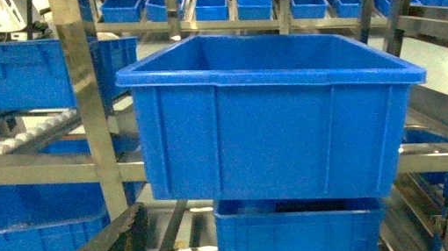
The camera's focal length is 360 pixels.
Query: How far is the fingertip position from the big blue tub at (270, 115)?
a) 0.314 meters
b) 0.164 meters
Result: a) 0.314 meters
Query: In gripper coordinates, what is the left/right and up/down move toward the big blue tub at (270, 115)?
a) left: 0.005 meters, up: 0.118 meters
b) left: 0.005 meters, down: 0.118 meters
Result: b) left: 0.005 meters, down: 0.118 meters
